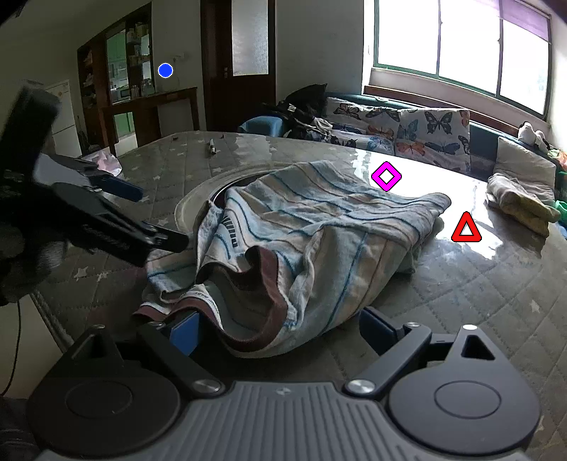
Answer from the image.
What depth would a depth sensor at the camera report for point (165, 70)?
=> ~2.46 meters
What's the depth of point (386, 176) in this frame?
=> ~0.49 meters
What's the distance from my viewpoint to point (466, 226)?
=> ~0.34 meters
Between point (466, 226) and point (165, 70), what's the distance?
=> ~3.47 meters
